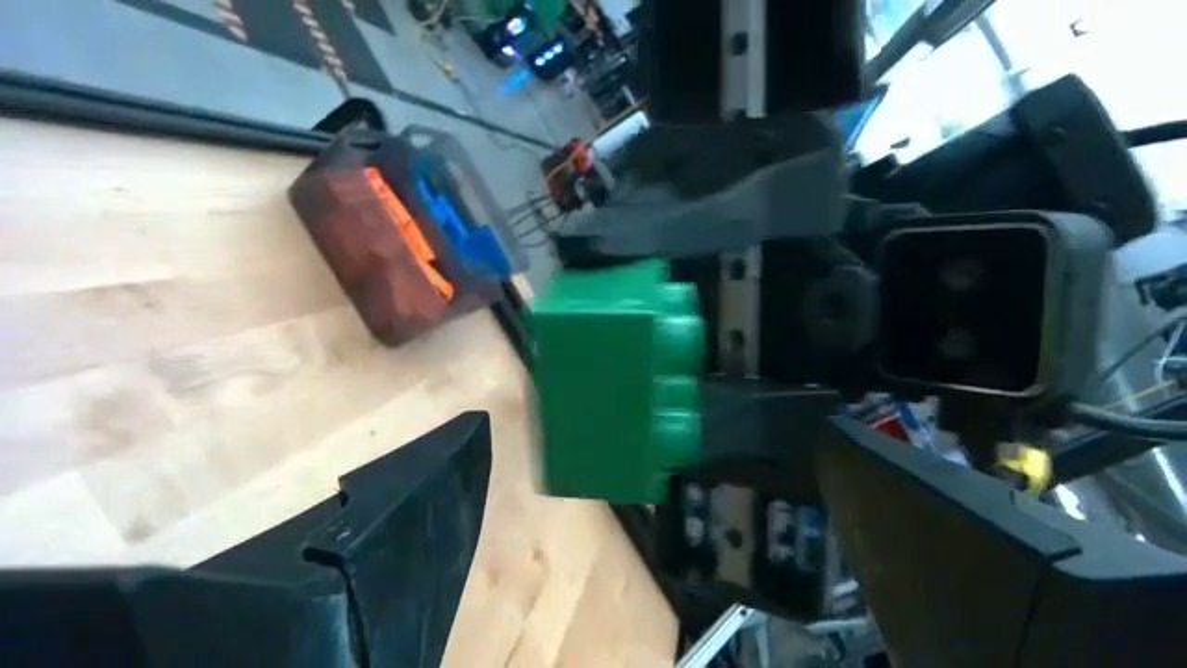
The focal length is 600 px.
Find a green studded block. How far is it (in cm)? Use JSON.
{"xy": [616, 318], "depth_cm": 9.5}
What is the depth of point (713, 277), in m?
0.177
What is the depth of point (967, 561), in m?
0.067
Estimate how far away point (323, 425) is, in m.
0.451
